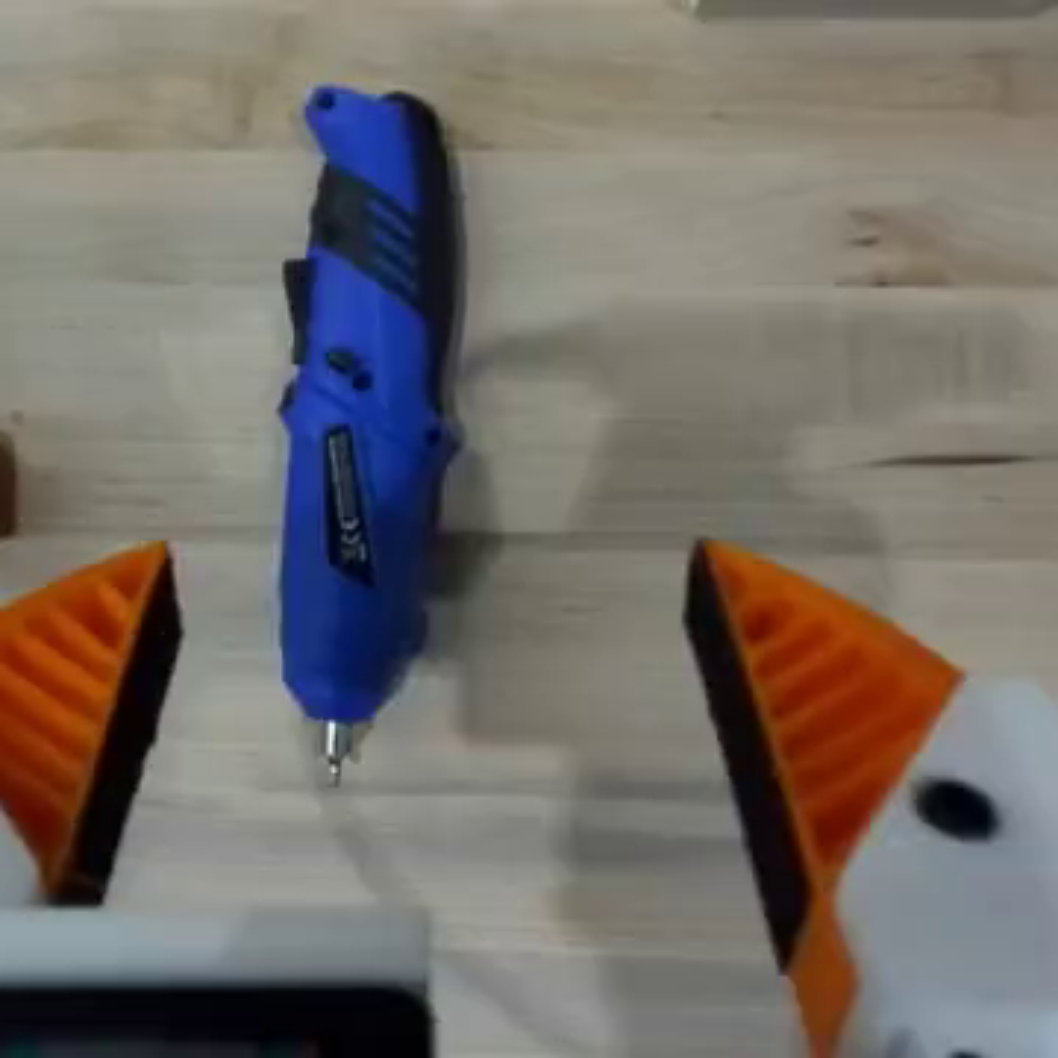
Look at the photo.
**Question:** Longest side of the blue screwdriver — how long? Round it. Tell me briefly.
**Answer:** Around 0.20 m, longest side.

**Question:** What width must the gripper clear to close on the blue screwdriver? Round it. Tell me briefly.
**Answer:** I'd put it at 0.05 m.

